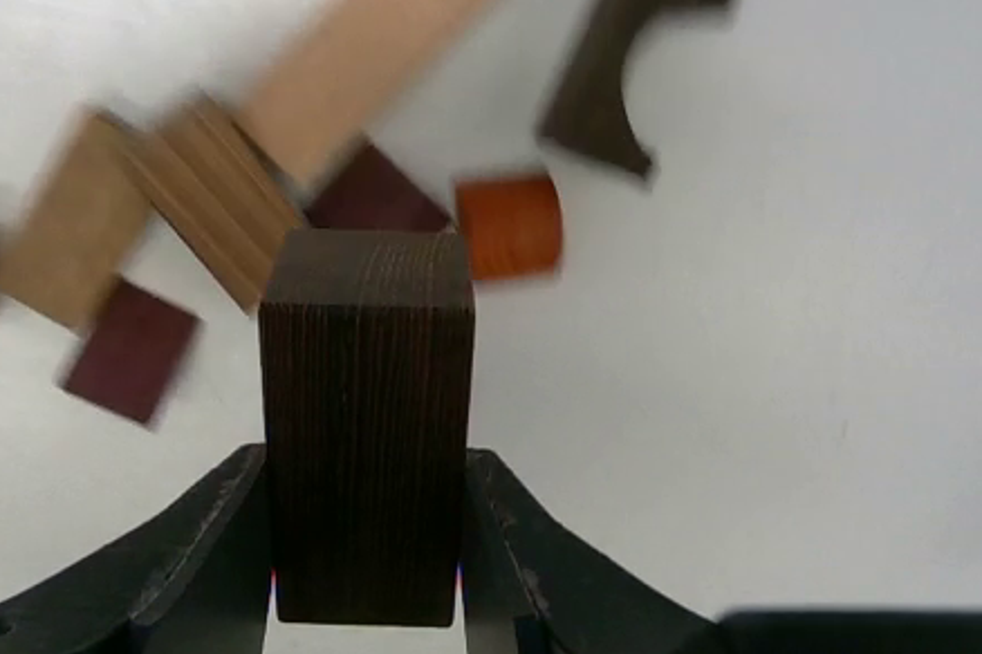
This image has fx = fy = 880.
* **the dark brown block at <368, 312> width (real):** 28 mm
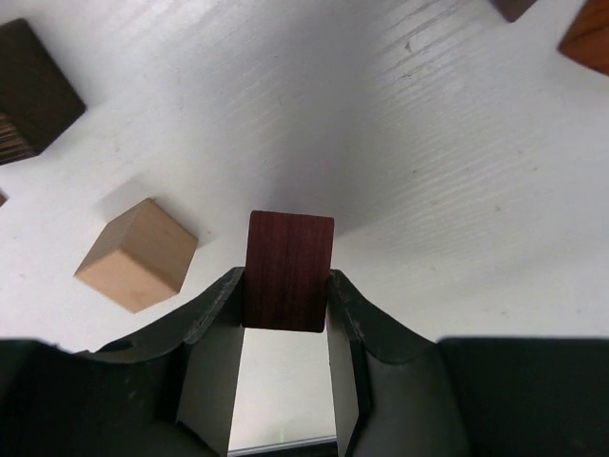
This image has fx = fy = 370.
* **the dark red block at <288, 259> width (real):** 30 mm
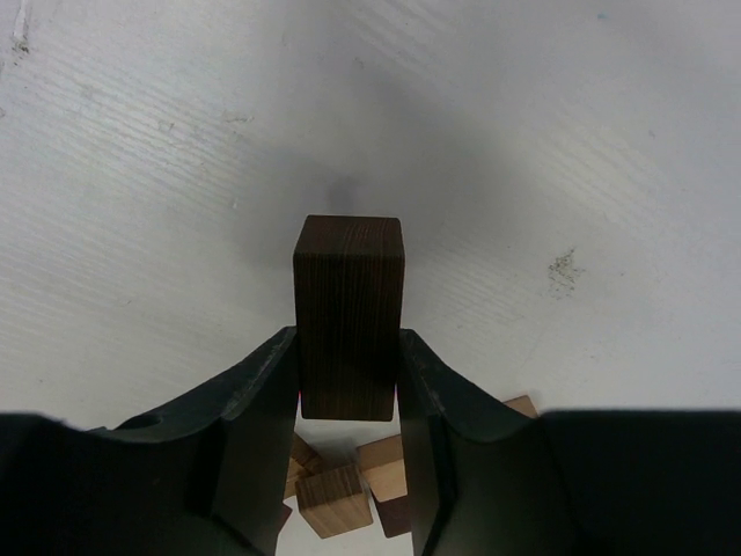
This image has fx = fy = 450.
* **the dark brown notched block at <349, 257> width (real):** 29 mm
